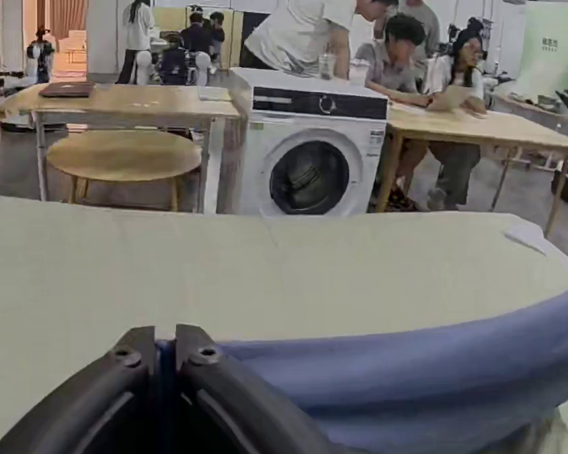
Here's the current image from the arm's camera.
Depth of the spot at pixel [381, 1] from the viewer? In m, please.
about 1.834 meters

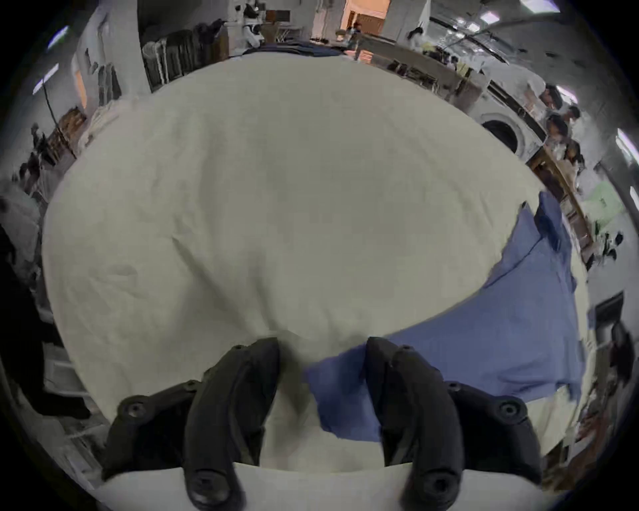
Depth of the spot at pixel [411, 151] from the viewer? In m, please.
about 0.187 meters

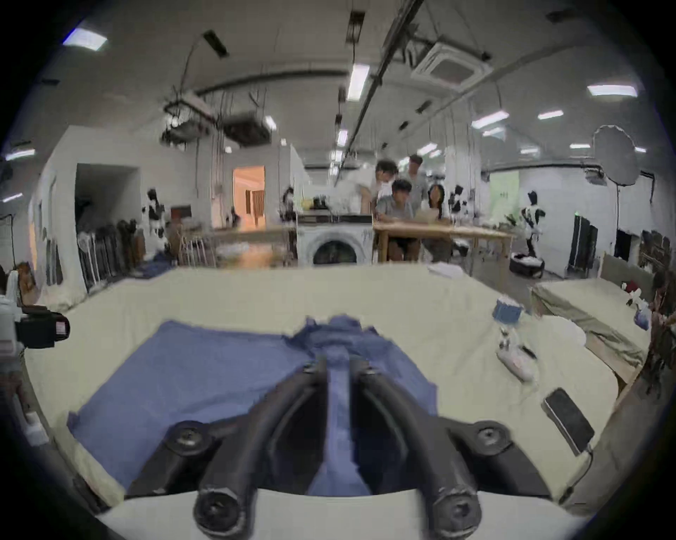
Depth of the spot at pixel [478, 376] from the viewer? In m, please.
about 0.296 meters

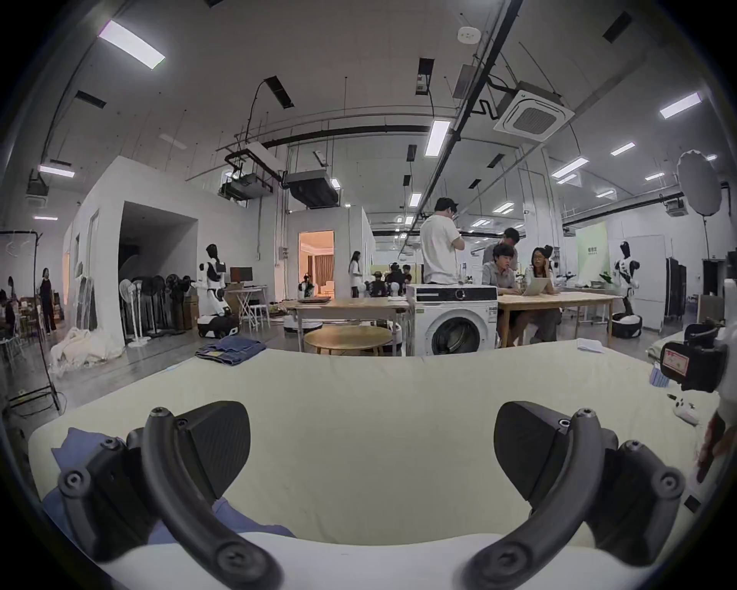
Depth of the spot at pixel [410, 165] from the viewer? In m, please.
about 7.010 meters

